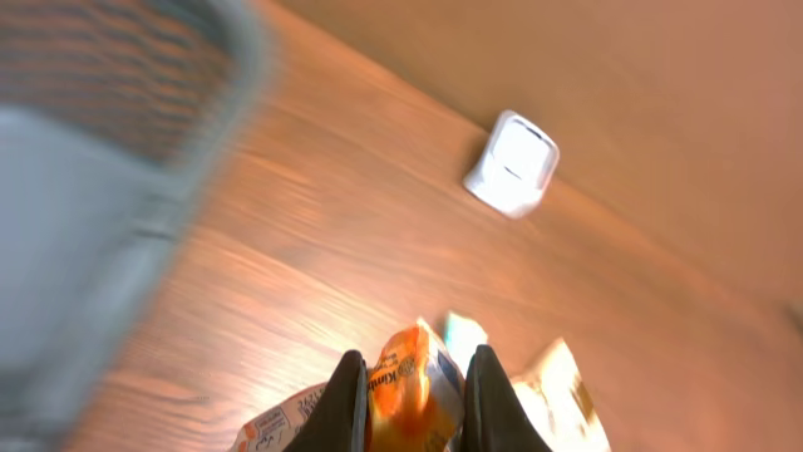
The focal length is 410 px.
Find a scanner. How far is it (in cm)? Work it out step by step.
Pixel: (512, 163)
Edges: (493, 207), (536, 127)
Span in pixels = √((536 − 493)² + (207 − 127)²) = 91 px
Real span ≈ 14.2 cm
Distance from the camera = focal length × real span ÷ span in pixels = 410 × 14.2 ÷ 91 = 64.0 cm
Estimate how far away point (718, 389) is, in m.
0.756
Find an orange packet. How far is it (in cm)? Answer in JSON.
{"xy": [407, 401], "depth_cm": 7.6}
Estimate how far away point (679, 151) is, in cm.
65.5
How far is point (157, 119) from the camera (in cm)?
36.6
